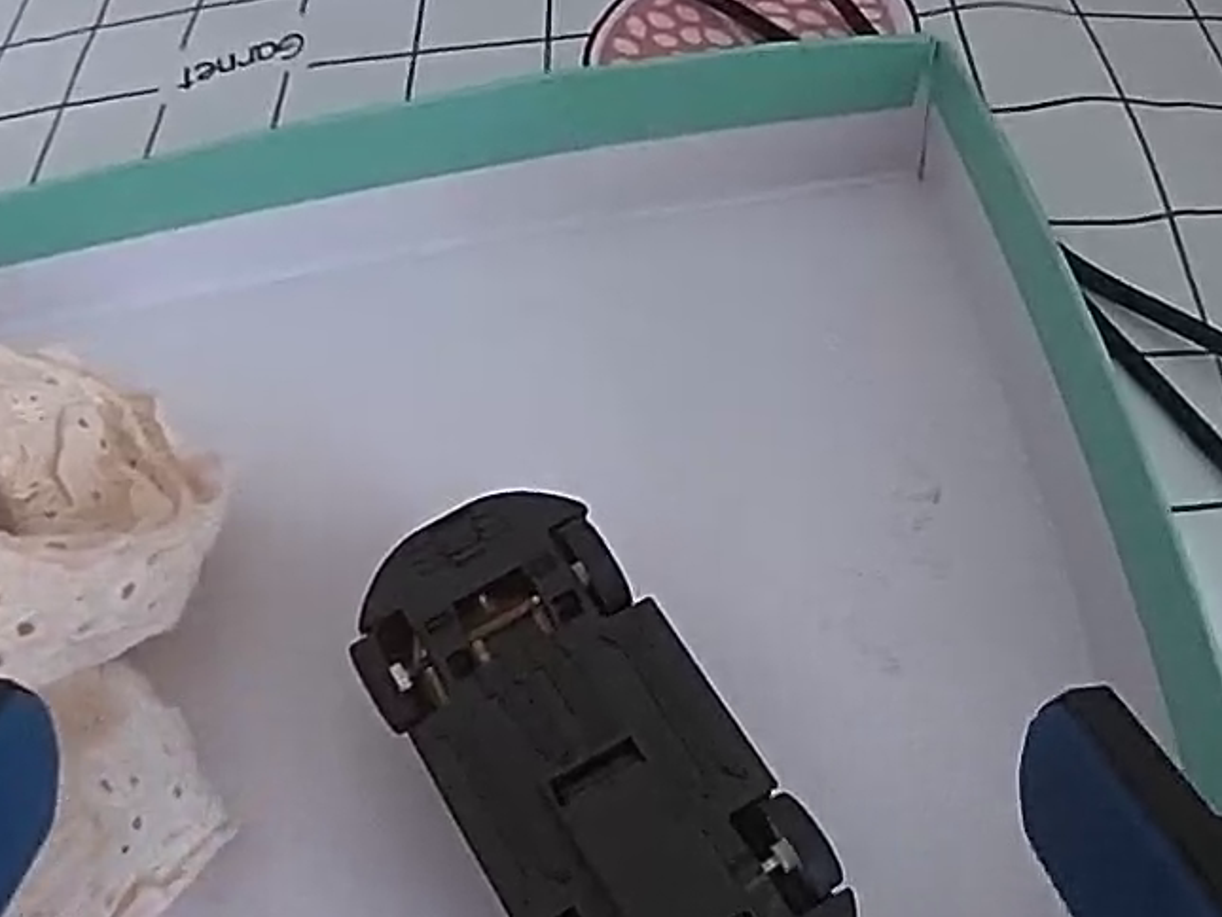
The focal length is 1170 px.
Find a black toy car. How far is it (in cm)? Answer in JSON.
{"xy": [681, 904], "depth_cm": 11.5}
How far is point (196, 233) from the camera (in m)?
0.205
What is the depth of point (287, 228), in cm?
20.5
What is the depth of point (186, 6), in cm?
27.6
